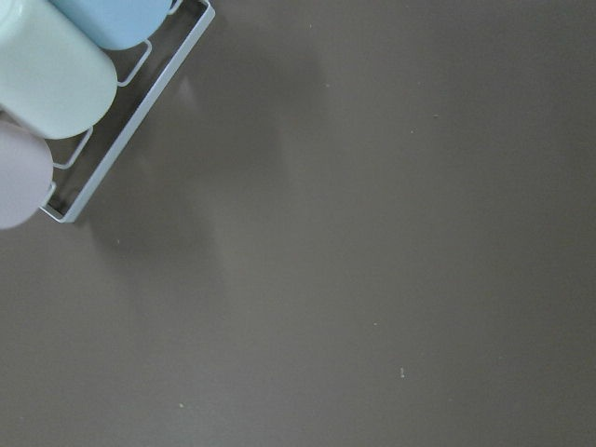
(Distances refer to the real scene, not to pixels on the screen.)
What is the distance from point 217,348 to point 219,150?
16.8 centimetres

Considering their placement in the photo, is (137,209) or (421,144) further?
(137,209)

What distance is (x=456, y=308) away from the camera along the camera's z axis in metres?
0.343

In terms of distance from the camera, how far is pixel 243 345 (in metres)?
0.365

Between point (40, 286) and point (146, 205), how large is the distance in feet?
0.406

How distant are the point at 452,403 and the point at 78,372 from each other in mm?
319

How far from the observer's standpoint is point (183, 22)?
0.372m

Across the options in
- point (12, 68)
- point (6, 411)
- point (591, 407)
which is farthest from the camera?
point (6, 411)

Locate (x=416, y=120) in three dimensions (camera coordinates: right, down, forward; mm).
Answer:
(95, -85, 347)

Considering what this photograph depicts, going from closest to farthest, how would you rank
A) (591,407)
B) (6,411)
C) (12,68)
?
(12,68)
(591,407)
(6,411)

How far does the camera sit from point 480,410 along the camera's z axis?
1.118ft

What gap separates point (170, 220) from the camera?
0.373 m

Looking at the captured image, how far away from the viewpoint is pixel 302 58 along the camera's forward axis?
359 mm

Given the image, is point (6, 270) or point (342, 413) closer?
point (342, 413)

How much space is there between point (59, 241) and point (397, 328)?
303mm

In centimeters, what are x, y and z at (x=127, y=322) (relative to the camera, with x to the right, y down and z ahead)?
(-14.9, 8.4, 37.8)

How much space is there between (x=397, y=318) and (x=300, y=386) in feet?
0.321

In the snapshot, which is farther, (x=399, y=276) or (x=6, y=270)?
(x=6, y=270)

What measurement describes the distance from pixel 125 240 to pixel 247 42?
20.0 centimetres

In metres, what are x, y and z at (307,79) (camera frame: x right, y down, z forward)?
(0.008, -0.121, 0.359)

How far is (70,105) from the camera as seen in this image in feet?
0.895

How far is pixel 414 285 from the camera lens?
347 mm

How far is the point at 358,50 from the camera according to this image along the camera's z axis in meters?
0.353
